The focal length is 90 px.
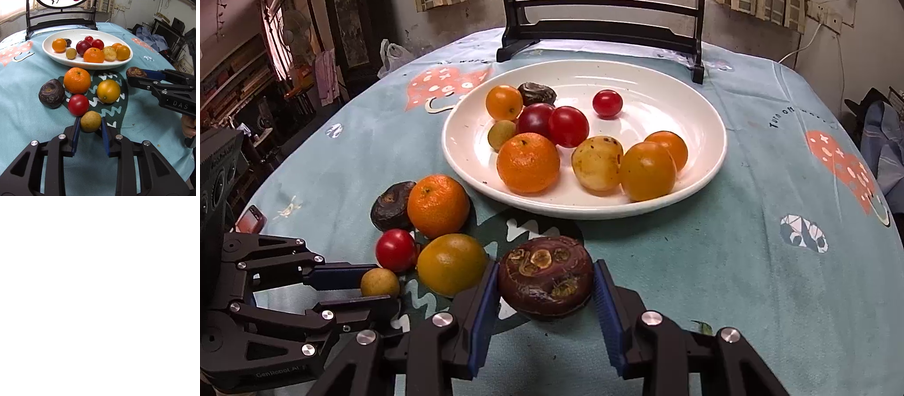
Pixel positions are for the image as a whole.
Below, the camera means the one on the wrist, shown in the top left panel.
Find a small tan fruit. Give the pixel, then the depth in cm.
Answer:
(91,123), 11.1 cm

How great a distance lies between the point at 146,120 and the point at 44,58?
0.269 metres

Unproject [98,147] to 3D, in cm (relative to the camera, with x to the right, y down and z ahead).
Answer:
(0.2, 6.7, 11.3)

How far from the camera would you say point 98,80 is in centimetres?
18.1

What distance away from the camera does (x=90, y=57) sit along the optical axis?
17.1cm

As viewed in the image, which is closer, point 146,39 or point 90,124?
point 90,124

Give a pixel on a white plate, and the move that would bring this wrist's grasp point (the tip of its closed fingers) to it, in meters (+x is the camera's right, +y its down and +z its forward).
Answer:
(60, 58), offset (-0.056, -0.103, 0.016)

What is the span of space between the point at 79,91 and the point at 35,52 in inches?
8.02

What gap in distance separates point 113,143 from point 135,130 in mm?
77

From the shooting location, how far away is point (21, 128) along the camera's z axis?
0.099 meters

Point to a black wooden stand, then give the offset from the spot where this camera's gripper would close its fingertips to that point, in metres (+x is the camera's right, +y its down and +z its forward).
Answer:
(60, 22), offset (-0.170, -0.411, 0.192)

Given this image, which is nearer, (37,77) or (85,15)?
(37,77)

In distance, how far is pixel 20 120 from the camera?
0.341ft

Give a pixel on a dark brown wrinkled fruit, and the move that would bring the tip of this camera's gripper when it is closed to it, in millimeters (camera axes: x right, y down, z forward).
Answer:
(136, 72), offset (79, -76, 17)

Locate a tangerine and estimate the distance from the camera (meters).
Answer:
(77,80), 0.133 meters

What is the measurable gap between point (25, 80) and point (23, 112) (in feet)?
0.238

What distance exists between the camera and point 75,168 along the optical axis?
0.090 metres

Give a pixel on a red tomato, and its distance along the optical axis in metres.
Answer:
(78, 105), 0.119 metres

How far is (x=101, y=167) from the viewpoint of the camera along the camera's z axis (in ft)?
0.318

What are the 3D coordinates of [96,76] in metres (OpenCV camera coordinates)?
(-0.002, -0.043, 0.186)

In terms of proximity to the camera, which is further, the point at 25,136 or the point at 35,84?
the point at 35,84

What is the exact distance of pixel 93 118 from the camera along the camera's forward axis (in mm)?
113

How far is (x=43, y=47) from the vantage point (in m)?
0.164
